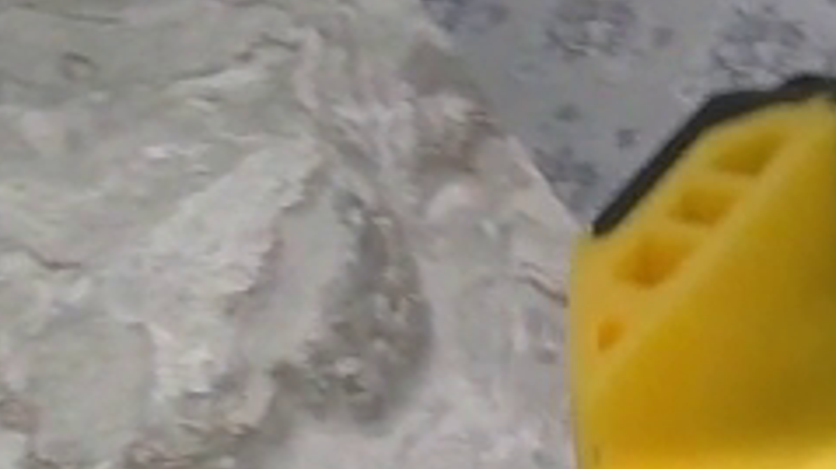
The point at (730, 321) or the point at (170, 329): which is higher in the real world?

point at (730, 321)

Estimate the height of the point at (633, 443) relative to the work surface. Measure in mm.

208

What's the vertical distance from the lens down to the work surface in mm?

293

